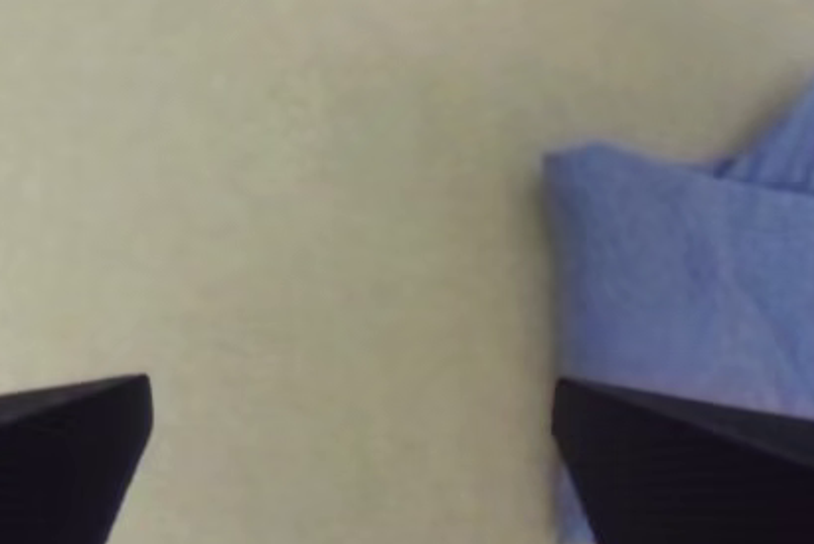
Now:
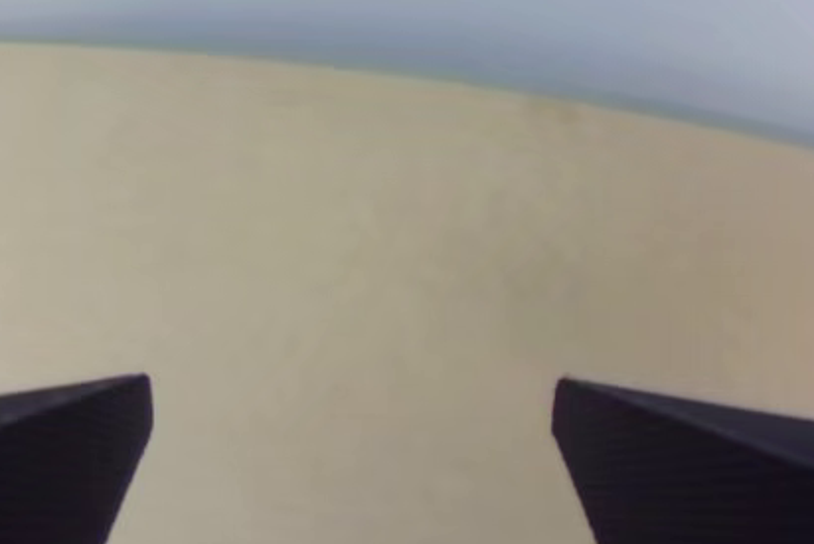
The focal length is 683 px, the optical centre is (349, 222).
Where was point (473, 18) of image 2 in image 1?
out of view
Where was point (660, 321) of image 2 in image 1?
[547, 125]
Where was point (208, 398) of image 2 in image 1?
out of view
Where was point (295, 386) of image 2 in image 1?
[51, 253]
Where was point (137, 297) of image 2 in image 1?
out of view
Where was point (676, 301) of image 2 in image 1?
[568, 98]
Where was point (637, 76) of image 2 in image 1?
out of view
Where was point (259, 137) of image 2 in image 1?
out of view
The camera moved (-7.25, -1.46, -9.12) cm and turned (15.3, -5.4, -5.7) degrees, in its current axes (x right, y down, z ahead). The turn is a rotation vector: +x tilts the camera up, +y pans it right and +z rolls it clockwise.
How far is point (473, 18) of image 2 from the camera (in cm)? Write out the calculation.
Same point in image 1: out of view, so can't triangulate
Depth ≈ 45.8 cm
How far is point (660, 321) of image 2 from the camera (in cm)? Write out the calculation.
Same point in image 1: (547, 125)
Lens distortion: too large to triangulate
Depth ≈ 39.7 cm
